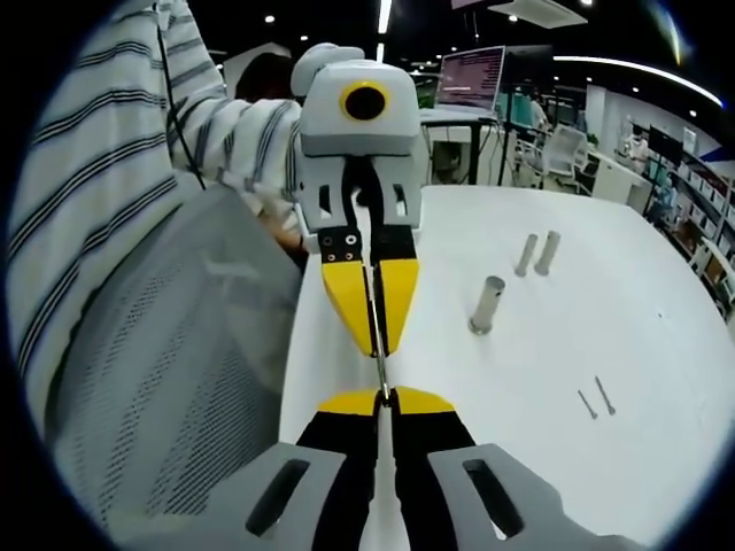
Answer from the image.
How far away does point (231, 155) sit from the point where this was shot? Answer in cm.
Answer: Its depth is about 21.4 cm.
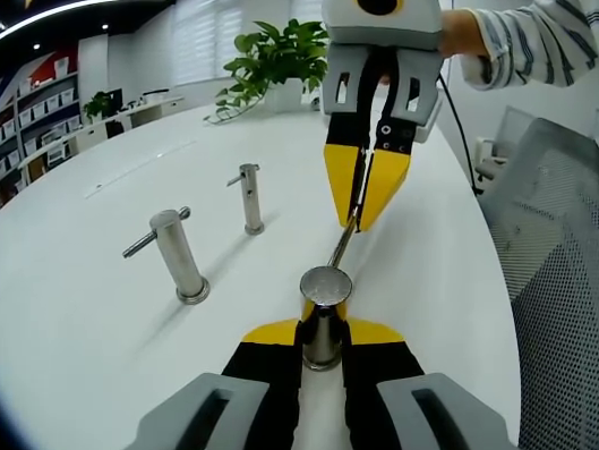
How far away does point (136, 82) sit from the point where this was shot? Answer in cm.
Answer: Its depth is about 336.0 cm.
